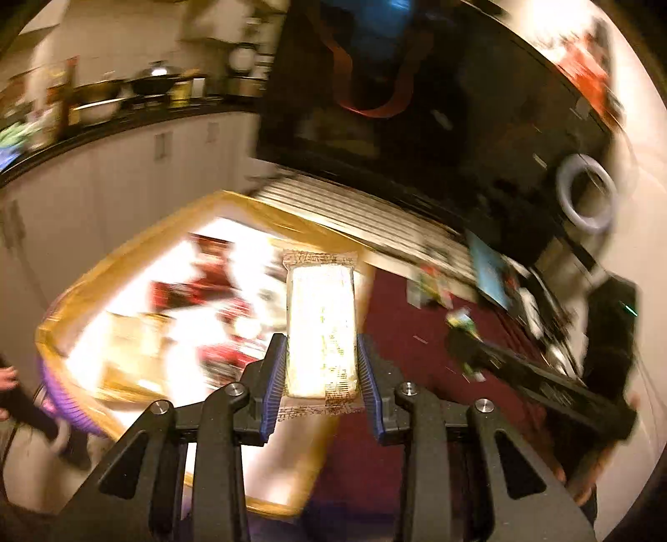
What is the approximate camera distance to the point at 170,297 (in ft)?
0.726

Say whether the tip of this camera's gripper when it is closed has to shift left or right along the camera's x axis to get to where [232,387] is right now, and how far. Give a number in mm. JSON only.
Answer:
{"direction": "left", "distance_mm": 29}

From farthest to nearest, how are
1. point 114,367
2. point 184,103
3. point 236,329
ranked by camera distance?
point 184,103 > point 236,329 > point 114,367

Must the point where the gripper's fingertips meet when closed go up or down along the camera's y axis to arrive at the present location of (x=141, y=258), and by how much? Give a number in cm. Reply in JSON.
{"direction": "up", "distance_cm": 5.2}

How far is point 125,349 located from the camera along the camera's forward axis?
0.143 meters

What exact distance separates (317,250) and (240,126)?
61.18 inches

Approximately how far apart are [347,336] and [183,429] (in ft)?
0.264

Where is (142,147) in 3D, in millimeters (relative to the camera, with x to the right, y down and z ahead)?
(-746, -530, 783)

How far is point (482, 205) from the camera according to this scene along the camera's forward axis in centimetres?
44.3

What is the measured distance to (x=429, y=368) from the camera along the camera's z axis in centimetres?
25.8

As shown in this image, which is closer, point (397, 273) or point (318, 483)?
point (318, 483)

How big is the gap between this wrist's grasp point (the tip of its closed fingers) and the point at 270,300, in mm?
149

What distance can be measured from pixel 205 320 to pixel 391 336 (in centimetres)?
20.1

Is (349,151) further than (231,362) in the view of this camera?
Yes

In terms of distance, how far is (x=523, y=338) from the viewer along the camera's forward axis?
0.341 meters

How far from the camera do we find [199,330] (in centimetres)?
21.3

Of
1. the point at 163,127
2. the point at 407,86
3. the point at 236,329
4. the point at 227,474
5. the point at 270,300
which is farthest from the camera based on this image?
the point at 163,127

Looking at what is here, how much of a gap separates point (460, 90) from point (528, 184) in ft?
0.784

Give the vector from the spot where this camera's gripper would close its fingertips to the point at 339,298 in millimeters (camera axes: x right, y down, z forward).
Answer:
(9, -23, -4)

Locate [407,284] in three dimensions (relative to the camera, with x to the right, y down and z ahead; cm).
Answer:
(12.7, 1.5, 37.1)

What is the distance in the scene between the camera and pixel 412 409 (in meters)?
0.067

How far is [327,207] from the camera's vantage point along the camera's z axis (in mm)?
422

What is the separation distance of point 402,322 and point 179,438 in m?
0.285

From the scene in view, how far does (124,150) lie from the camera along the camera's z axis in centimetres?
69.4

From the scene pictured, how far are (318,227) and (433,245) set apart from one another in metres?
0.229

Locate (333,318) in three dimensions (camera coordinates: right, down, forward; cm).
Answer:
(0.5, 2.1, 12.1)
